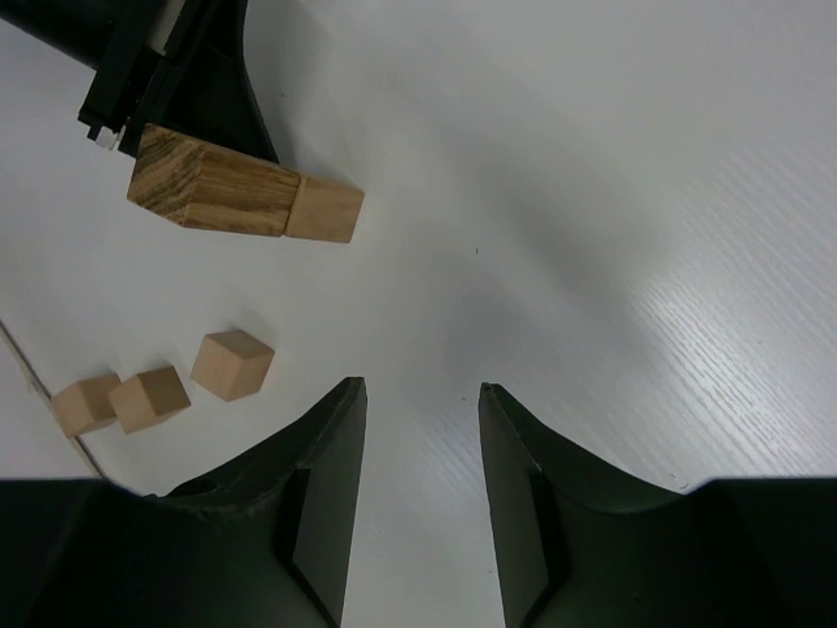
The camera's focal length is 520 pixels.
What's the minimum gripper opening that fits around the small light tan wooden cube at (230, 366)?
Answer:
3.8 centimeters wide.
Straight-line distance, the small light tan wooden cube at (230, 366) to the tan block at (83, 406)?
Answer:
My estimate is 12.3 centimeters.
